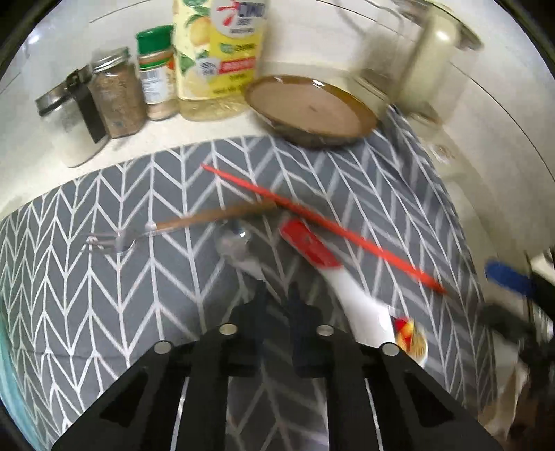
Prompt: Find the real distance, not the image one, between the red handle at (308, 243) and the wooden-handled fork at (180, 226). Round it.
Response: Straight line: 9 centimetres.

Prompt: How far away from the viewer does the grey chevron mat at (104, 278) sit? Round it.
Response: Roughly 11 centimetres.

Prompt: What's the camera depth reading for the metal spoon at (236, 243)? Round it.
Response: It's roughly 14 centimetres from the lens.

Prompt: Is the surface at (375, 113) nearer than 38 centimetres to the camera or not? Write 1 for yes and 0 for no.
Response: 1

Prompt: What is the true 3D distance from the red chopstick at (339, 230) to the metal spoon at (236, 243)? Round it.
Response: Around 8 centimetres.

